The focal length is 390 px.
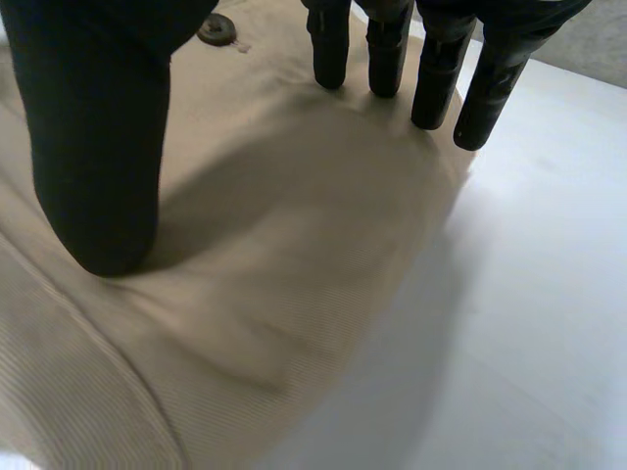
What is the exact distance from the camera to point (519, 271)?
263mm

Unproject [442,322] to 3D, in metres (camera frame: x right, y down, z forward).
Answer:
(0.081, 0.055, 0.235)

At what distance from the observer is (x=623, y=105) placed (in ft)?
1.443

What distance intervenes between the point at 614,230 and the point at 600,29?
35.1 centimetres

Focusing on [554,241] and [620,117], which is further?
[620,117]

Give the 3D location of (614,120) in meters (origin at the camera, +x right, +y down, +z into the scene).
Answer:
(0.319, -0.116, 0.400)

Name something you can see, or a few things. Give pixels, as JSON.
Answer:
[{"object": "button", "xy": [217, 29]}]

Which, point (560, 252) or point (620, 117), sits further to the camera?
point (620, 117)

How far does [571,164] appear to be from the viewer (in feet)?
1.110

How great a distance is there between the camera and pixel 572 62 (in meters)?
0.520

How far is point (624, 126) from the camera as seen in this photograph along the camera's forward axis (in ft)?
1.275

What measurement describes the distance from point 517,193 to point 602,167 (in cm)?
9.8

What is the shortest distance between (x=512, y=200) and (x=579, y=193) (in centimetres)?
6.2

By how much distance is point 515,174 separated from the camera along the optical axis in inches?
12.81

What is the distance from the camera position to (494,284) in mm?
255

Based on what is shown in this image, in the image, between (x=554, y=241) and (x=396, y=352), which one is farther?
(x=554, y=241)

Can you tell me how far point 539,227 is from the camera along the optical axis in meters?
0.289

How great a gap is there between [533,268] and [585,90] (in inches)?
13.04
